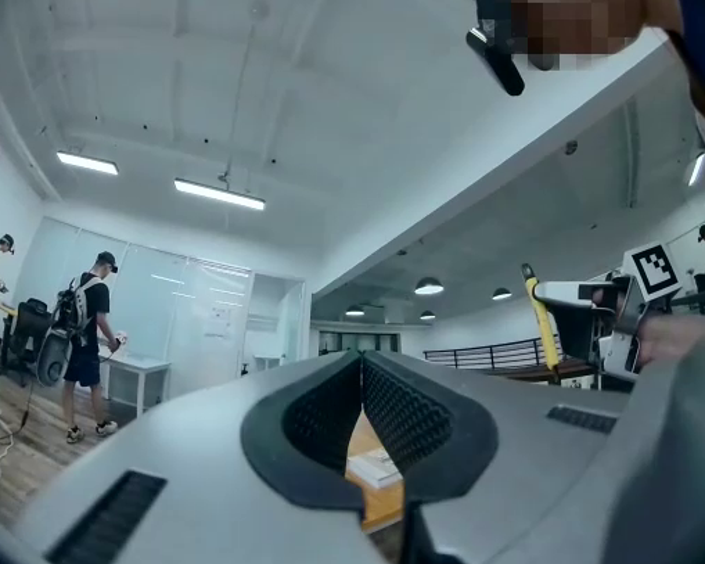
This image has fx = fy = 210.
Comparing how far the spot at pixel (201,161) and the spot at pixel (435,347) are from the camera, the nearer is the spot at pixel (201,161).
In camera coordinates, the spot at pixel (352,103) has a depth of 2.04 meters.
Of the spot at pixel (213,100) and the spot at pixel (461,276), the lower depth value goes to the spot at pixel (213,100).
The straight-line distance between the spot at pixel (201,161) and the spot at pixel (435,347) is 9.17 meters.
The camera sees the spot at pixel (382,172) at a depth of 2.33 meters.
